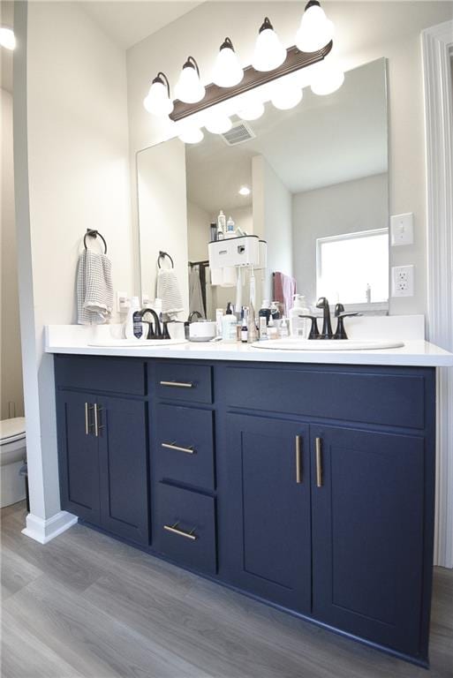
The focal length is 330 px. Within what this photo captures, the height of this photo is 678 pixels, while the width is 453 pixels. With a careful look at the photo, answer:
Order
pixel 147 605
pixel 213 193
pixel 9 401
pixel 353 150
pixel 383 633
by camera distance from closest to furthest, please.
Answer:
pixel 383 633 → pixel 147 605 → pixel 353 150 → pixel 213 193 → pixel 9 401

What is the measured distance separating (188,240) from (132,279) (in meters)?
0.46

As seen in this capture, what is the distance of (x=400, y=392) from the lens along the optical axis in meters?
0.81

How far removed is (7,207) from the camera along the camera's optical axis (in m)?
2.36

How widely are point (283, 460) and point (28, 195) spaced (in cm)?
156

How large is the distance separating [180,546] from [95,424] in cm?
60

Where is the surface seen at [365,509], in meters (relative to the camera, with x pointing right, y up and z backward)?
(0.37, -0.45, -0.86)

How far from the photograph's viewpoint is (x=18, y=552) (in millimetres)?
1450

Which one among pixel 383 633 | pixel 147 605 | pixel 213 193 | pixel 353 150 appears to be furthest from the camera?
pixel 213 193

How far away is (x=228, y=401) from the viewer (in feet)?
3.48

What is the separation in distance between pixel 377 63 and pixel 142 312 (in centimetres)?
152

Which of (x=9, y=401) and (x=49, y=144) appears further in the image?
(x=9, y=401)

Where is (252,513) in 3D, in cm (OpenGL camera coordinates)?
(8, -55, -103)

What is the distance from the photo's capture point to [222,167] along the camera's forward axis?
1715mm

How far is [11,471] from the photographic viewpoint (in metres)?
1.85

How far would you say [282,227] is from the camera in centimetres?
157

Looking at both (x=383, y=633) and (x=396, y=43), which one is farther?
(x=396, y=43)

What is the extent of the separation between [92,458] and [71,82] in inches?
74.3

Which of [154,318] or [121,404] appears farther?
[154,318]

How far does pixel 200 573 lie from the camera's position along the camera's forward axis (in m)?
1.21

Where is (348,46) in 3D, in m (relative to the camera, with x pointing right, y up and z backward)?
(0.51, 1.22, -1.36)

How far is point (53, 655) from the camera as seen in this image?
0.98 metres

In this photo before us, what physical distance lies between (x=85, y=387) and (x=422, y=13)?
6.56ft
